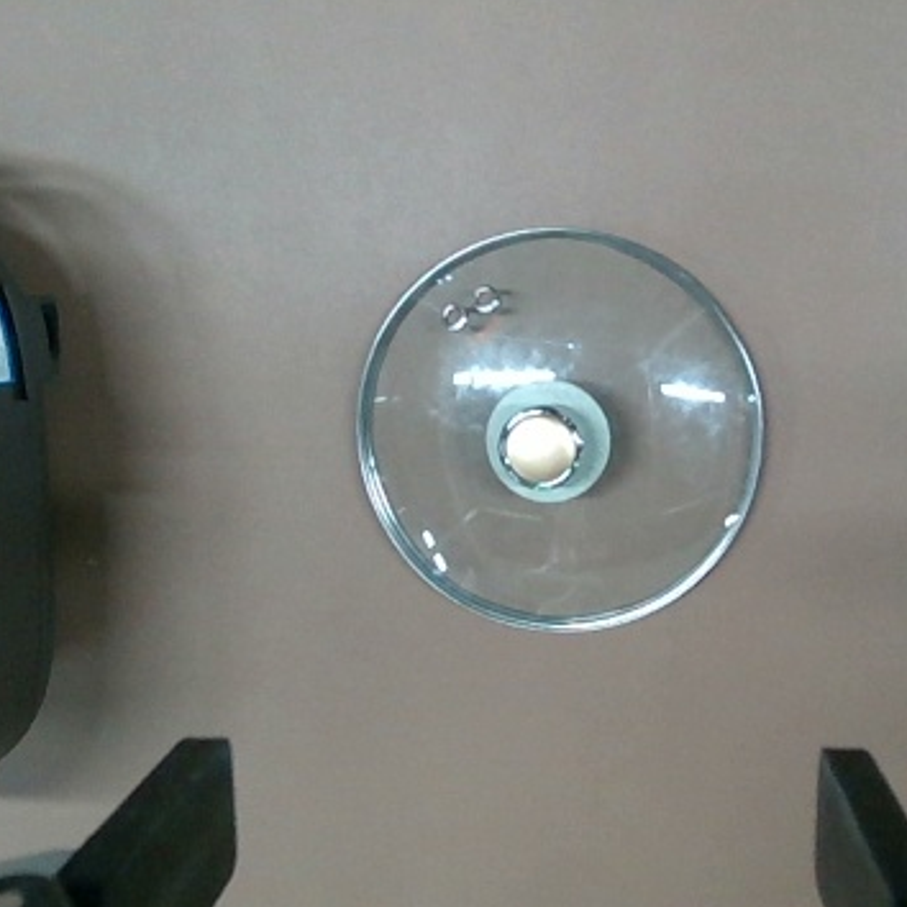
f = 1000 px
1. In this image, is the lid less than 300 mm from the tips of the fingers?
nope
